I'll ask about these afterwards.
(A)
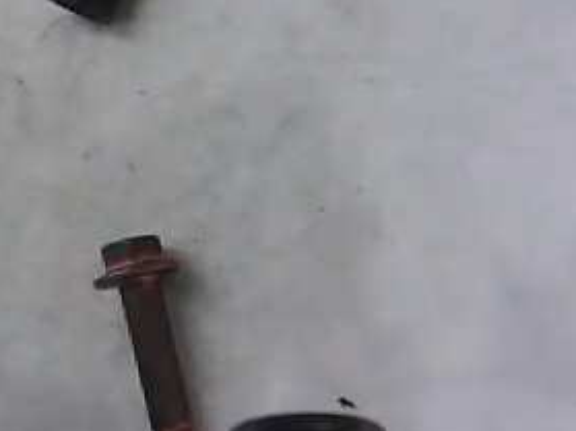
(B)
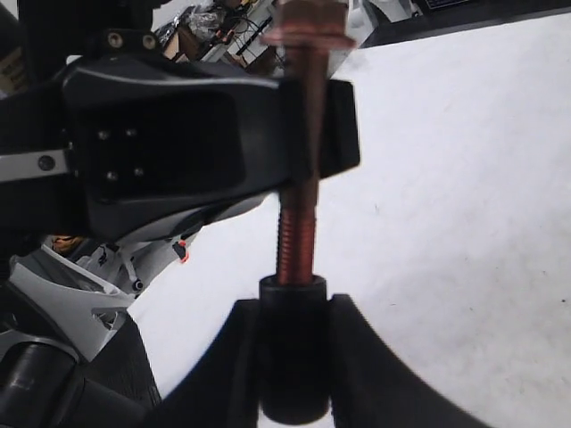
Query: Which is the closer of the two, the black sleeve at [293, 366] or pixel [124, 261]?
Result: black sleeve at [293, 366]
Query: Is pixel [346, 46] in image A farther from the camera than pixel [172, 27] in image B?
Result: nope
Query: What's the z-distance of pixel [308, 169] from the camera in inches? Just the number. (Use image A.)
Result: 9.7
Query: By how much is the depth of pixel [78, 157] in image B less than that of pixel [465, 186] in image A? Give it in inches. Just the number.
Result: 4.1
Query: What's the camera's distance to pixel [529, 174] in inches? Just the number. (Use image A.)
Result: 9.2
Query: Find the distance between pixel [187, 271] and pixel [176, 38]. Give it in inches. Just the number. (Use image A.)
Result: 2.3
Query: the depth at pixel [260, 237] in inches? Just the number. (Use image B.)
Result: 22.5
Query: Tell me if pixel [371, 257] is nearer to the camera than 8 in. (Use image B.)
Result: nope
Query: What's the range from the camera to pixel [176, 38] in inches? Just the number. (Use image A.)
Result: 10.1
